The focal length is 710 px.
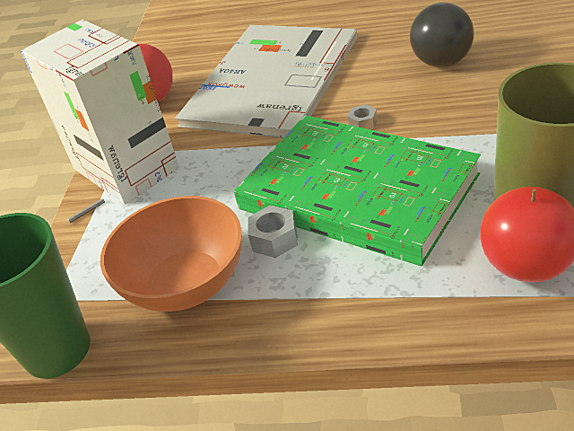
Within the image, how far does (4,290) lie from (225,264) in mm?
155

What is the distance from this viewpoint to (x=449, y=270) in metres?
0.553

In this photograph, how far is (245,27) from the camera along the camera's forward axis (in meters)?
0.915

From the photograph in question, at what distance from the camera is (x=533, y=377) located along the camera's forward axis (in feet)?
1.633

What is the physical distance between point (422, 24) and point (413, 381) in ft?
1.277

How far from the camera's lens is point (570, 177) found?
0.529 m

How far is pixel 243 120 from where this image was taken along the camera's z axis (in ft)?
2.410

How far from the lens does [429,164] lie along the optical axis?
0.617 metres

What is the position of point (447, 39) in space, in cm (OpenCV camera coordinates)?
(16.4, -17.8, 72.5)

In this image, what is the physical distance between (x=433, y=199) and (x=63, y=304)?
29.9 cm

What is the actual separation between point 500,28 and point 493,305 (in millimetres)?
413

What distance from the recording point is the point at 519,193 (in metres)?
0.512

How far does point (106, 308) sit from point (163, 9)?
0.549 metres

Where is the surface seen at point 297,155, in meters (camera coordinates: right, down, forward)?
(0.010, -0.055, 0.657)

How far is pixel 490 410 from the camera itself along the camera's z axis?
1.141 m

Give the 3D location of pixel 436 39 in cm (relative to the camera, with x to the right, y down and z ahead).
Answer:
(15.2, -18.0, 72.7)

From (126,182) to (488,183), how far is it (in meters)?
0.329

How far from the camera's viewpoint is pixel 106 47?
623mm
